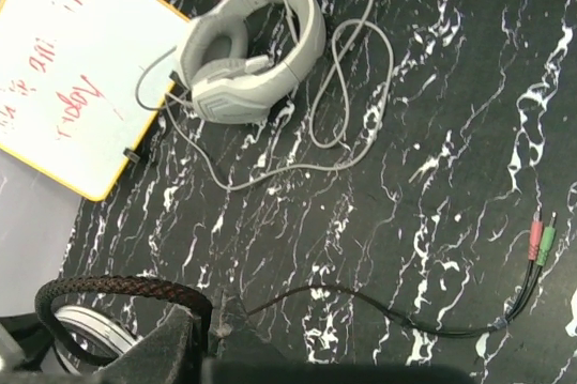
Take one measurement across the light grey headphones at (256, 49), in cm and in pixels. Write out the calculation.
Real size ≈ 18.8 cm
Edges: (192, 94), (318, 7)
Size in pixels = sqrt((318 - 192)^2 + (94 - 7)^2) = 153 px
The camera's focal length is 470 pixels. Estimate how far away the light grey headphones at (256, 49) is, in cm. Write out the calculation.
Depth = focal length * real size / size in pixels = 470 * 18.8 / 153 = 57.8 cm
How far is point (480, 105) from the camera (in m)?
0.460
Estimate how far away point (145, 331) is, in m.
0.739
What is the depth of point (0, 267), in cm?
89.0
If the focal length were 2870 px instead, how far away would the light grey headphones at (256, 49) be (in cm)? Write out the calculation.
Depth = focal length * real size / size in pixels = 2870 * 18.8 / 153 = 352.7 cm
